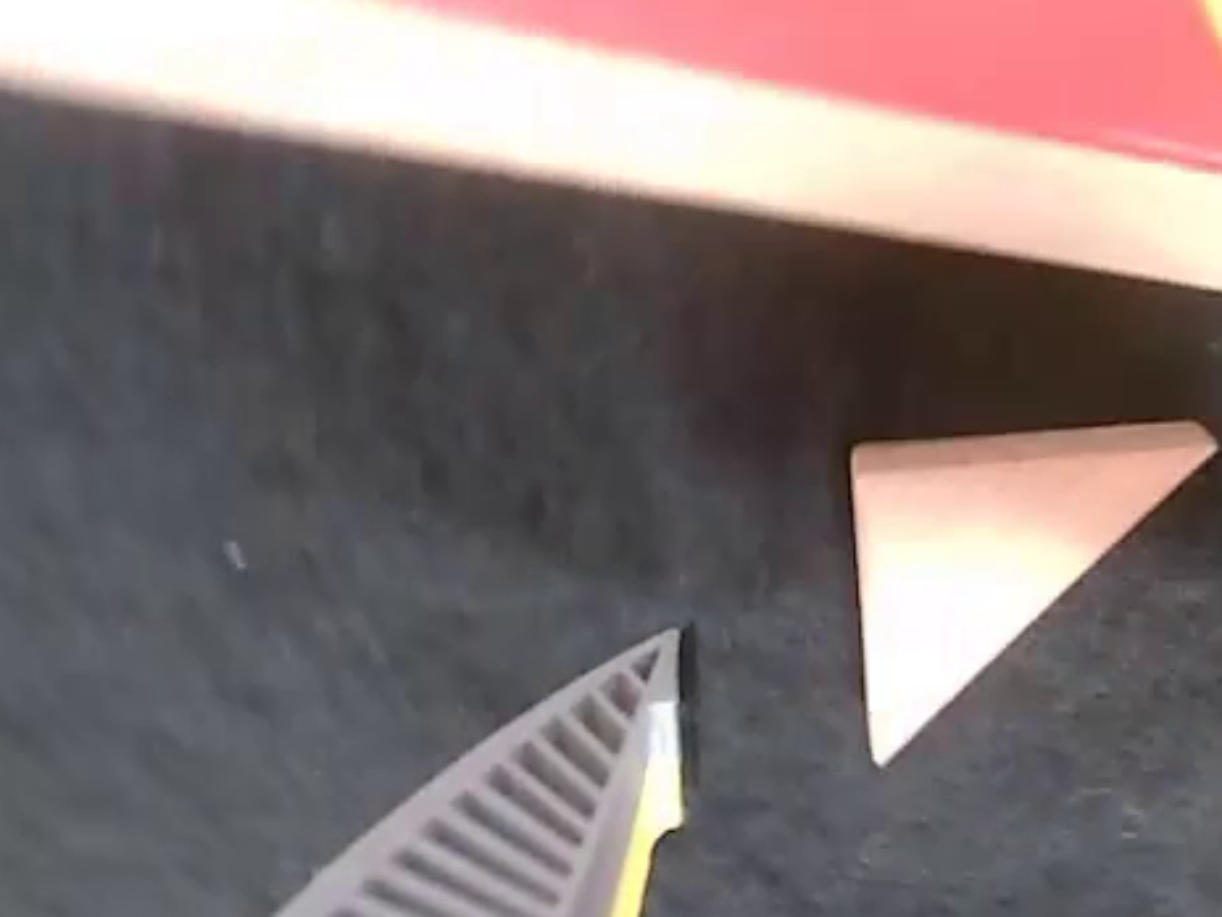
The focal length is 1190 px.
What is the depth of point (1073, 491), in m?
0.121
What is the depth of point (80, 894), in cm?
15.0
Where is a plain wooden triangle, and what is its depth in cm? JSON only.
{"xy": [983, 541], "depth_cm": 12.4}
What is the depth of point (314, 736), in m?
0.139
